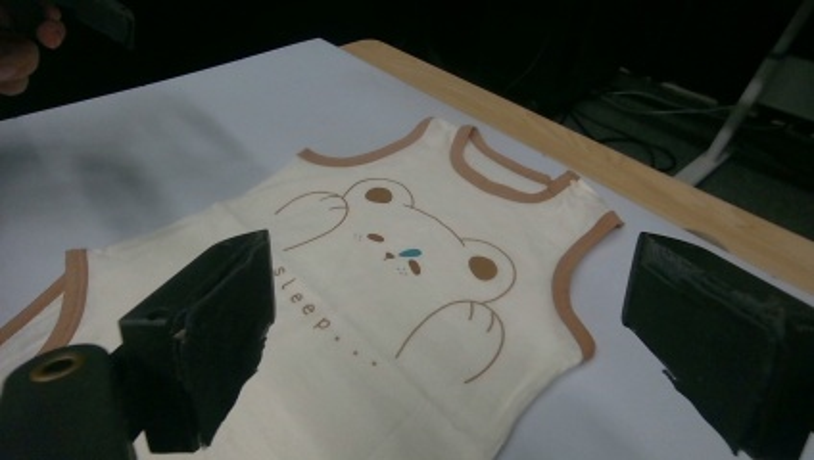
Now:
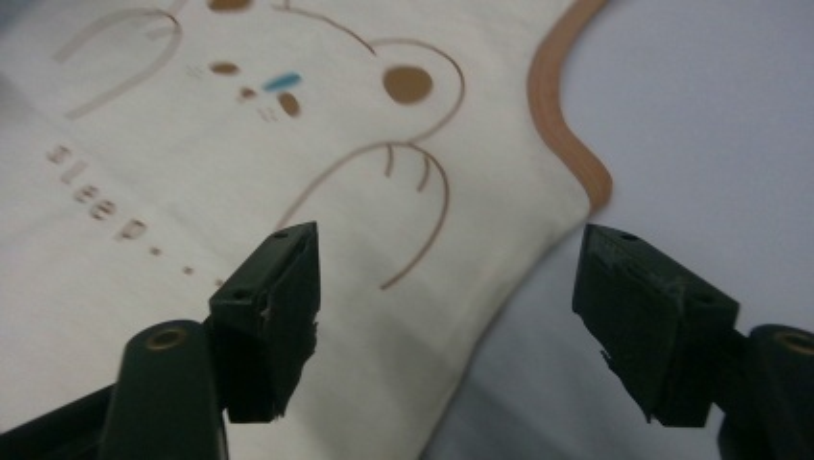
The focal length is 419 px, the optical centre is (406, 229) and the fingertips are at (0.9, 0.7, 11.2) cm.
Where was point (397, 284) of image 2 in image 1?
[473, 382]
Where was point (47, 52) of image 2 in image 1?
[271, 208]
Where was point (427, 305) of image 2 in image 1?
[488, 396]
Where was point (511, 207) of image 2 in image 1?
[538, 350]
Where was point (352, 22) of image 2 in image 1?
[452, 223]
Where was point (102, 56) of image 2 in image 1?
[303, 217]
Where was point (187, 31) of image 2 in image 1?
[353, 210]
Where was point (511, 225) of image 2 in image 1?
[537, 360]
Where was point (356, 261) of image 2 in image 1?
[451, 364]
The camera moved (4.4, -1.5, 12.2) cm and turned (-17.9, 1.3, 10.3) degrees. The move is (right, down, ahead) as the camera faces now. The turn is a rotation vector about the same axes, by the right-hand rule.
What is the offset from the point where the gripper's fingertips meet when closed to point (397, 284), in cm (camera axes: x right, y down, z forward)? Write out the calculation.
Same point in image 1: (473, 382)
Lens distortion: small
Corrected for the turn = (473, 382) rotated by (17.9, -1.3, -10.3) degrees = (473, 233)
Parallax in x = 473 − 397 = 76 px
Pixels from centre = 473 − 406 = 67 px
Depth = (focal length × move right − pixels from centre × move ahead) / parallax = (419 × 4.4 − 67 × 12.2) / 76 = (1843.6 − 817.4) / 76 = 1026.2 / 76 = 13.5 cm
Right of the camera = (x − centre x) × depth / focal length = (397 − 406) × 13.5 / 419 = -0.3 cm
Down from the camera = (y − centre y) × depth / focal length = (284 − 229) × 13.5 / 419 = 1.8 cm
From the fingertips = (right, down, depth) − fingertips = (-0.3, 1.8, 13.5) − (0.9, 0.7, 11.2) = (-1.2, 1.1, 2.3) cm
Is that point where the fingertips would close? no
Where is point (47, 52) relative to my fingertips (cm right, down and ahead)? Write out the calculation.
Same point in image 1: (271, 208)
Lens distortion: small
Corrected for the turn = (271, 208) rotated by (17.9, -1.3, -10.3) degrees = (238, 98)
Parallax in x = 238 − 47 = 191 px
Pixels from centre = 238 − 406 = -168 px
Depth = (focal length × move right − pixels from centre × move ahead) / parallax = (419 × 4.4 − (-168) × 12.2) / 191 = (1843.6 − (-2049.6)) / 191 = 3893.2 / 191 = 20.4 cm
Right of the camera ≈ -17.7 cm
Down from the camera ≈ -8.7 cm
From the fingertips = (right, down, depth) − fingertips = (-17.7, -8.7, 20.4) − (0.9, 0.7, 11.2) = (-18.6, -9.4, 9.2) cm
Is that point where the fingertips would close? no
